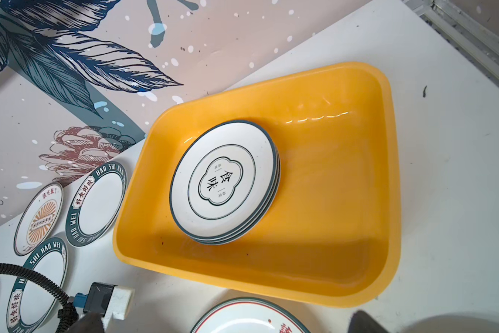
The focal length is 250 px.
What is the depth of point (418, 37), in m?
0.334
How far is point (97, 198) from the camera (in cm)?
54.7
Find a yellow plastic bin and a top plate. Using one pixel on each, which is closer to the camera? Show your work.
Yellow plastic bin: pixel (319, 253), depth ≈ 28.1 cm
Top plate: pixel (223, 177), depth ≈ 36.9 cm
Comparison: 28.1 < 36.9
Closer to the camera: yellow plastic bin
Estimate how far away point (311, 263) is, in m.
0.281
